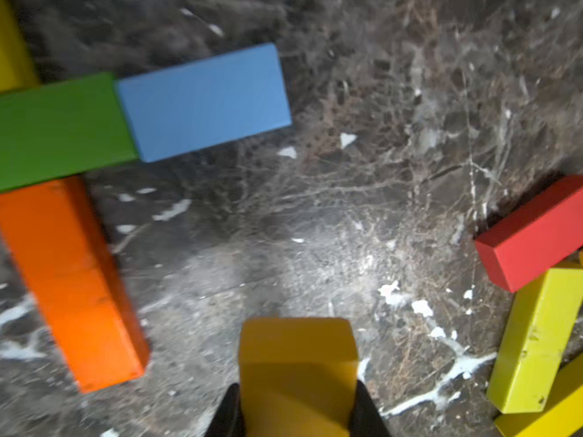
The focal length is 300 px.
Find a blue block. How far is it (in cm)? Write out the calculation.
Pixel: (202, 103)
Endpoints: (128, 123), (283, 84)
Span in the image = sqrt((283 - 128)**2 + (123 - 84)**2) = 160 px
Physical span ~ 6.0 cm
Depth = focal length * physical span / span in the image = 300 * 6.0 / 160 = 11.2 cm
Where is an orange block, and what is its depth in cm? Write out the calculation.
Pixel: (45, 218)
Endpoints: (30, 186), (111, 384)
Span in the image = sqrt((111 - 30)**2 + (384 - 186)**2) = 214 px
Physical span ~ 8.7 cm
Depth = focal length * physical span / span in the image = 300 * 8.7 / 214 = 12.2 cm
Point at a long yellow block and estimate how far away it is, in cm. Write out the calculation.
Pixel: (547, 302)
Endpoints: (508, 413), (561, 263)
Span in the image = sqrt((561 - 508)**2 + (413 - 263)**2) = 159 px
Physical span ~ 9.1 cm
Depth = focal length * physical span / span in the image = 300 * 9.1 / 159 = 17.2 cm
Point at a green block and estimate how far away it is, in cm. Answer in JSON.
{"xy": [27, 137], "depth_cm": 10.8}
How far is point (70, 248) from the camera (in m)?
0.121
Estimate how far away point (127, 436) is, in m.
0.163
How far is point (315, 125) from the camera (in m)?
0.136
